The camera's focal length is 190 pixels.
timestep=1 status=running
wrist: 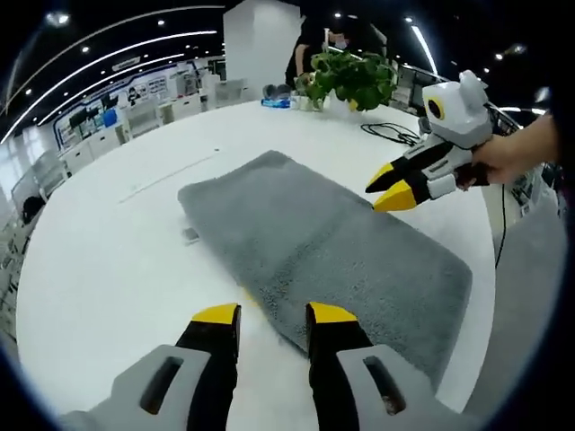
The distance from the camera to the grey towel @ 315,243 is 18 centimeters.
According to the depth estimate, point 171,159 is 39 centimeters from the camera.
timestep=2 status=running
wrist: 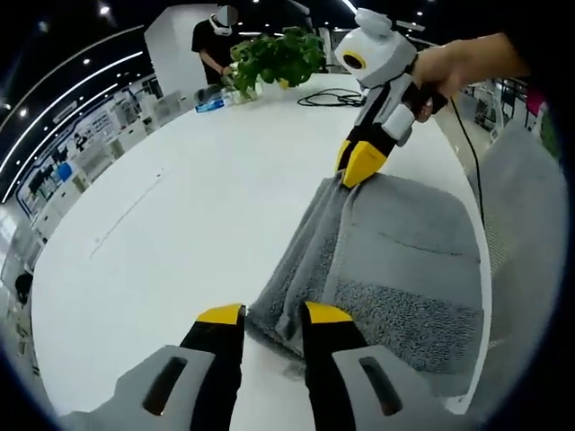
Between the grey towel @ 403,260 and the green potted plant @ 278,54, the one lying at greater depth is the green potted plant.
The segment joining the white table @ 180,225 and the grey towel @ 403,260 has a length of 26 centimeters.
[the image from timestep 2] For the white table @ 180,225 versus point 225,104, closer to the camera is the white table @ 180,225.
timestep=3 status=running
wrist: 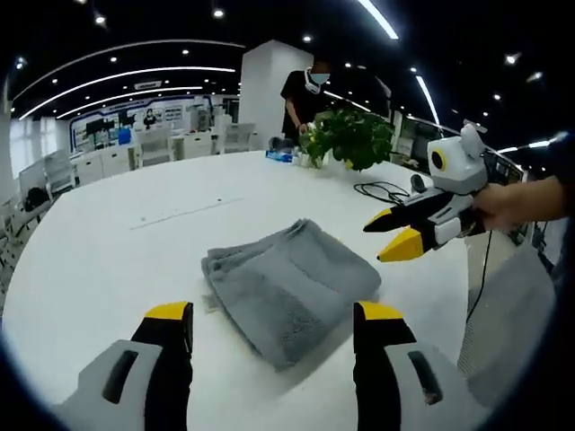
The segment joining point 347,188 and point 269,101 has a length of 292 centimeters.
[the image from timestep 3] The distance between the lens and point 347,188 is 67 centimeters.
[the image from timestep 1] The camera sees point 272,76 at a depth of 223 centimeters.
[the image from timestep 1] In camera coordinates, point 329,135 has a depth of 48 centimeters.
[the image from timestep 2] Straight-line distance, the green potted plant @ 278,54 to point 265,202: 56 centimeters.
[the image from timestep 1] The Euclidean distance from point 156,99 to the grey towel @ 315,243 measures 277 centimeters.
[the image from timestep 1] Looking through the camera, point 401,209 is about 17 centimeters away.
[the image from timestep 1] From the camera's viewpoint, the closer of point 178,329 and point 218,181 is point 178,329.
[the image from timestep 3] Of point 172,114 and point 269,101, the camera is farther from point 172,114.
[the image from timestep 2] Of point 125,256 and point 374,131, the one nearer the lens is point 374,131.
